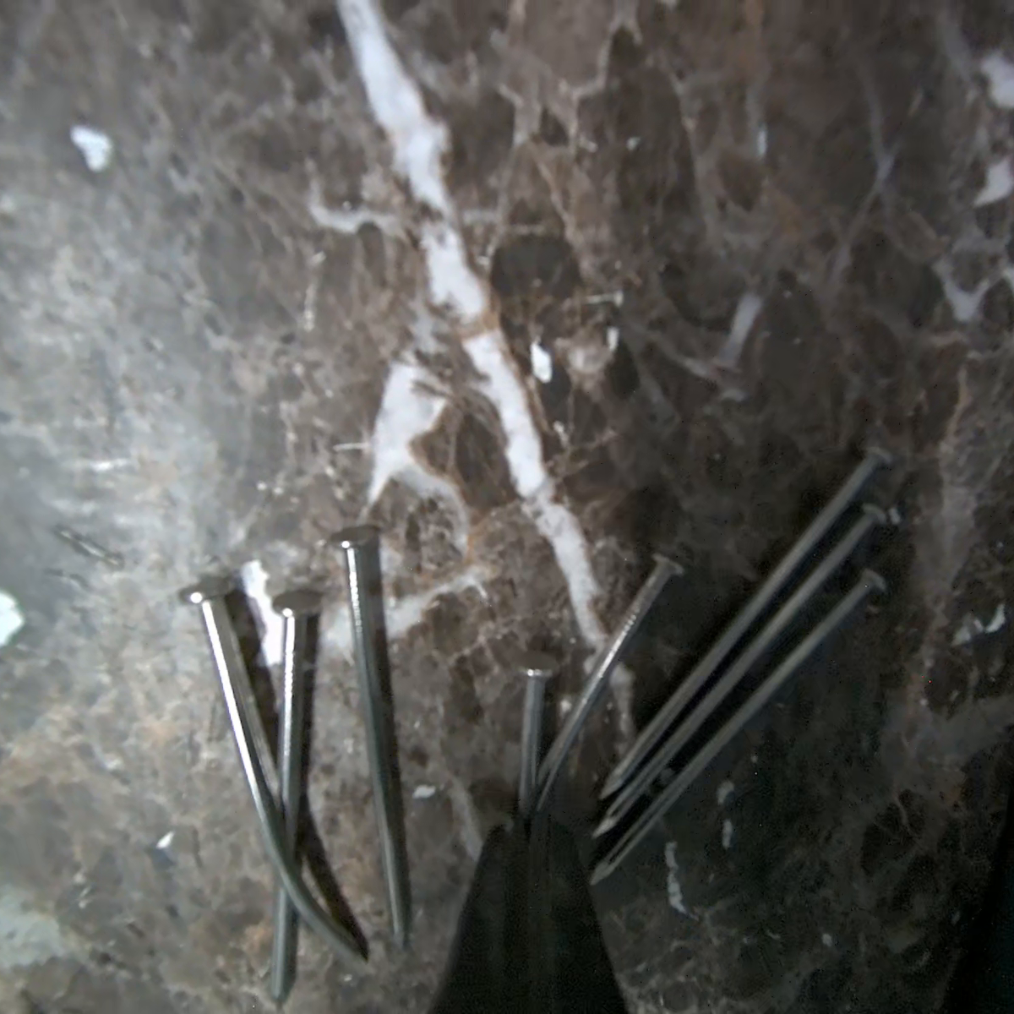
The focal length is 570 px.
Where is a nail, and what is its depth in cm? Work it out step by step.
Location: (666, 568)
Edges: (532, 811), (670, 560)
Span in pixels = √((670 − 532)² + (811 − 560)²) = 286 px
Real span ≈ 4.9 cm
Depth = focal length × real span / span in pixels = 570 × 4.9 / 286 = 9.8 cm
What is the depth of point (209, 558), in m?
0.084
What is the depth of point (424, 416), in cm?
8.5
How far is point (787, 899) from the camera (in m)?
0.122
